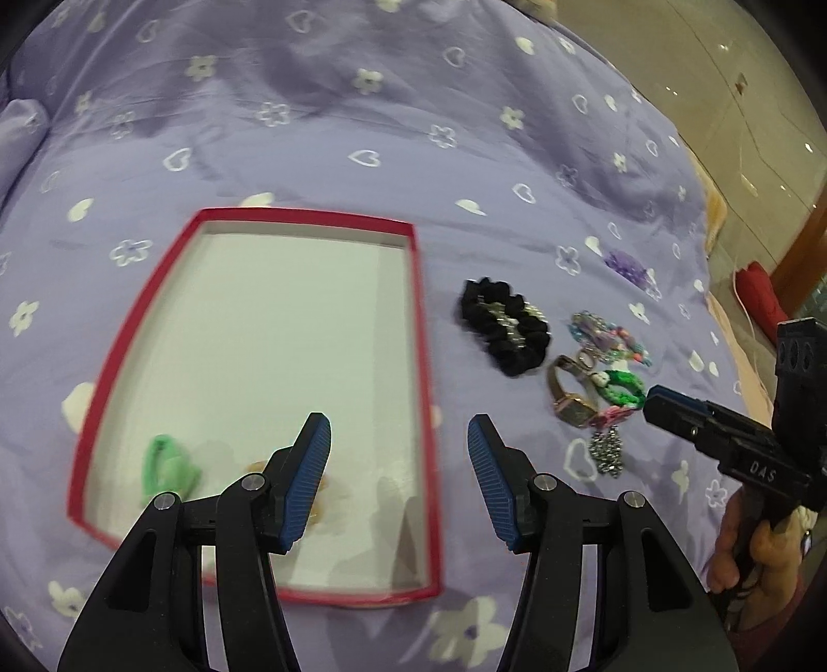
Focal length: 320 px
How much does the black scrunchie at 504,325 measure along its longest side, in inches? 3.6 inches
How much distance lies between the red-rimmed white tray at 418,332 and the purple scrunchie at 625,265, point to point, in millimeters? 385 millimeters
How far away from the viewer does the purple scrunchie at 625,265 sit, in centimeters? 38.4 centimeters
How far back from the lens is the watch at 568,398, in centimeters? 22.1 centimeters
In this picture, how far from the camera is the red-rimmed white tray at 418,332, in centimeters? 21.5 centimeters
